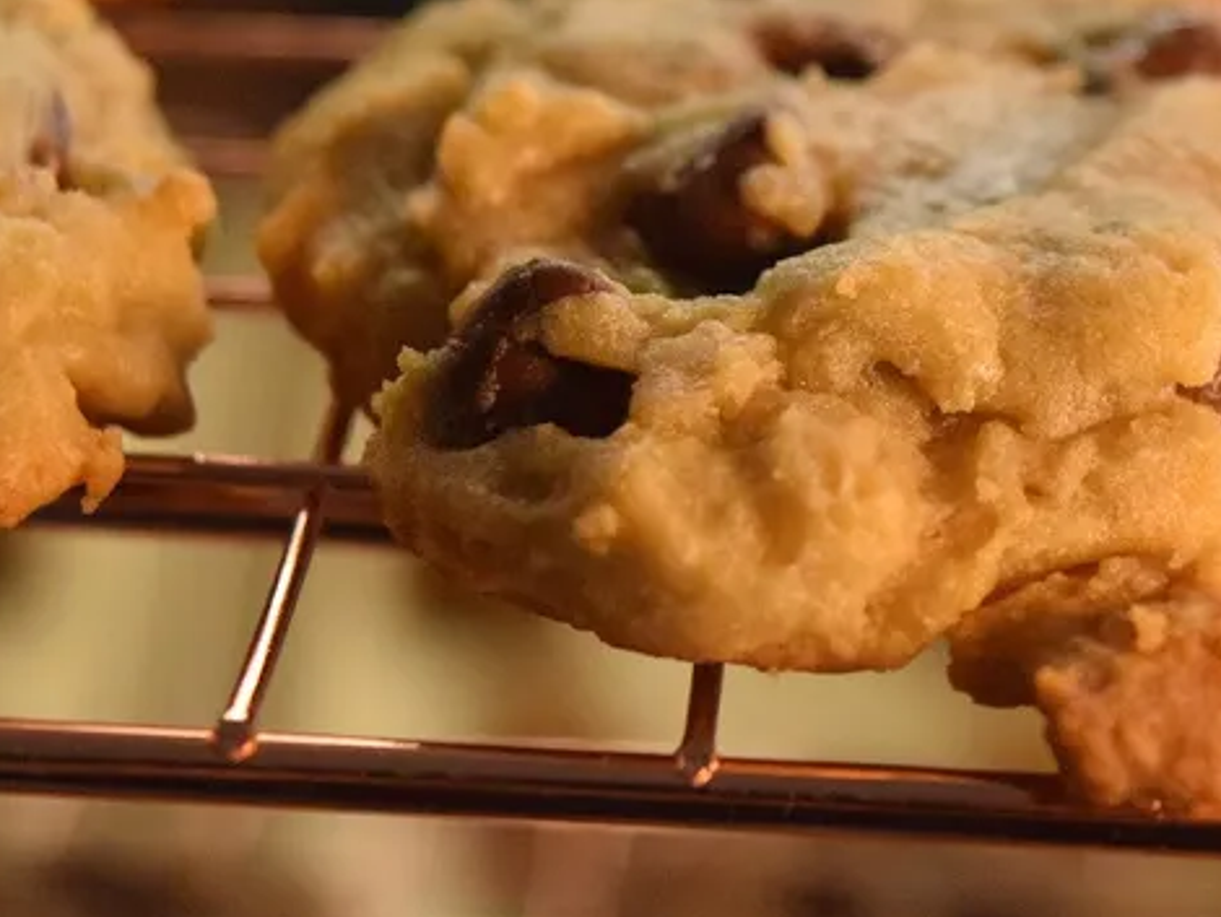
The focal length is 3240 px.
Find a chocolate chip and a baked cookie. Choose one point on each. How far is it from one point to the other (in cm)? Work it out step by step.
Chocolate chip: at (523, 367), depth ≈ 14.6 cm
Baked cookie: at (1014, 336), depth ≈ 14.6 cm
Offset in the image plane ≈ 2.2 cm
Depth offset = 14.6 - 14.6 = 0.0 cm
Total distance = √(offset in the image plane² + depth offset²) = √(2.2² + 0.0²) = 2.2 cm
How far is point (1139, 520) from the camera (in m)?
0.14
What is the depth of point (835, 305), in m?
0.15
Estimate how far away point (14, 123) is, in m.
0.16
